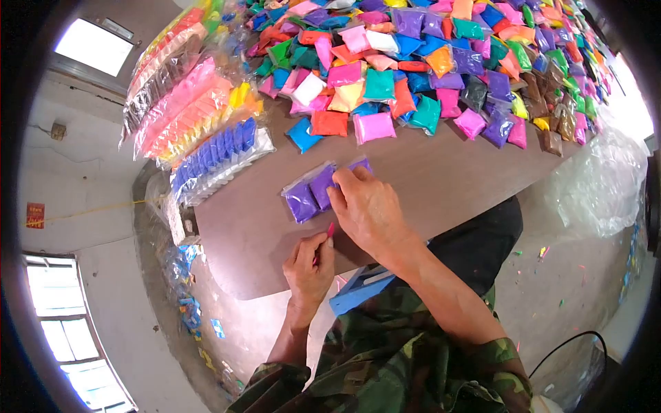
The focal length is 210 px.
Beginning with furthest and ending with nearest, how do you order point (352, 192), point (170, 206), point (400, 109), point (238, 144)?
point (170, 206)
point (238, 144)
point (400, 109)
point (352, 192)

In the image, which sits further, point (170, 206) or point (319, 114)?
point (170, 206)

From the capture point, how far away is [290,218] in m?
0.390

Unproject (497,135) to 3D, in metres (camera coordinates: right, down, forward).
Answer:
(0.280, -0.121, 0.286)

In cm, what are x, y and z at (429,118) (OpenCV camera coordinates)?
(15.2, -14.4, 31.8)

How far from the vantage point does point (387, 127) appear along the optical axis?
0.337m

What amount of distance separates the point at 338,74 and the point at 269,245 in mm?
349

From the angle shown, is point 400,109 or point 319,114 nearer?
point 400,109

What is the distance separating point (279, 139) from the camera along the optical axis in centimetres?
40.9

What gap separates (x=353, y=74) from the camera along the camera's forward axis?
0.313m

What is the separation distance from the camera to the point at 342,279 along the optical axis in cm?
102.0

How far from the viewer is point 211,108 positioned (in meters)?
0.299

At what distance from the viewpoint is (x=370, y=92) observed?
305mm

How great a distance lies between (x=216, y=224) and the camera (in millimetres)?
442

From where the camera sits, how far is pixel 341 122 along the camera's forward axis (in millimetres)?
367

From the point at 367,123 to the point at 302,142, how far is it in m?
0.125

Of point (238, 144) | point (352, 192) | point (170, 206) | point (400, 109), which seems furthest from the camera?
point (170, 206)

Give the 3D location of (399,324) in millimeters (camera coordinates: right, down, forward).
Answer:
(106, 220, 329)

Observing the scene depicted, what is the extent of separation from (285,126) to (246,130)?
3.61 inches

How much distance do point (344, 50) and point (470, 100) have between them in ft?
0.810

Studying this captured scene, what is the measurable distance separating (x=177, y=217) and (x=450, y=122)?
1517 mm

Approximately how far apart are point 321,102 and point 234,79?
184 mm

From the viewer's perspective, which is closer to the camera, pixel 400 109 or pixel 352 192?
pixel 352 192
